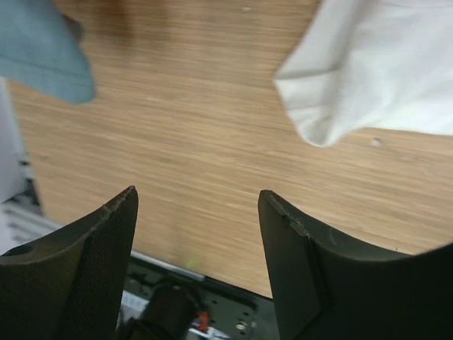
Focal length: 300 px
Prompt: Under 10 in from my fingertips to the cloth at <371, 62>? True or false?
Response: true

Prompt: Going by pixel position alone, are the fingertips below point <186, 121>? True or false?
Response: true

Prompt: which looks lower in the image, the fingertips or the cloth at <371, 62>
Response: the fingertips

